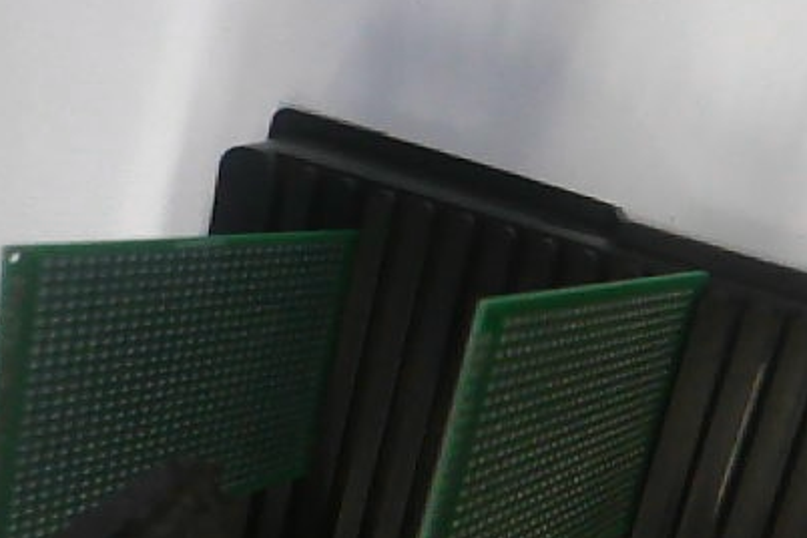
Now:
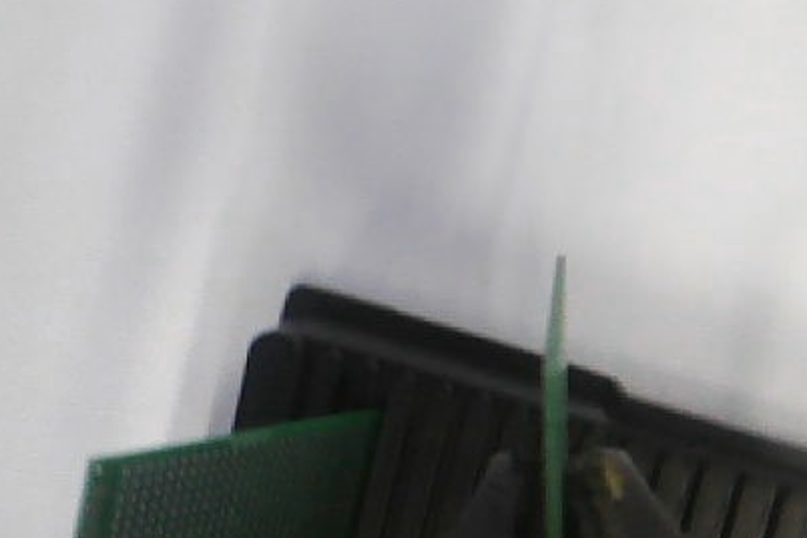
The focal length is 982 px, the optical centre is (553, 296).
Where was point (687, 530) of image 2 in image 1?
[684, 355]
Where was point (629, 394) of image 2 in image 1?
[629, 220]
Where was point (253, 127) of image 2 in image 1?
out of view
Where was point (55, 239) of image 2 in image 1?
[35, 61]
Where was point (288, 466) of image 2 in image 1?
[246, 277]
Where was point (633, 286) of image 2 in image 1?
[640, 102]
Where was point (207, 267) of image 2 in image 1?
[189, 89]
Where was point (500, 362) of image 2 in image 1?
[495, 187]
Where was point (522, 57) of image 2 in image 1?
out of view
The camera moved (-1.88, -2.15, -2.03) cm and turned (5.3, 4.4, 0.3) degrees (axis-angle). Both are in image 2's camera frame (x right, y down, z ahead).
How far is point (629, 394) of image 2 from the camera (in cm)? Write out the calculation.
Match in image 1: (629, 220)
Lens distortion: small
With the camera's turn undone = (629, 220) rotated by (-5.3, -4.4, -0.3) degrees = (553, 311)
Parallax in y = 311 − 394 = -83 px
Pixels from centre = 311 − 296 = 15 px
Depth = (focal length × move down − pixels from centre × move ahead) ÷ parallax = (982 × (-2.15) − 15 × (-2.03)) ÷ (-83) = (-2111.3 − (-30.45)) ÷ (-83) = -2080.85 ÷ (-83) = 25.1 cm
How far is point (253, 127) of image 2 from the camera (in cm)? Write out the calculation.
Match in image 1: out of view, so can't triangulate
Estimated depth ≈ 27.3 cm
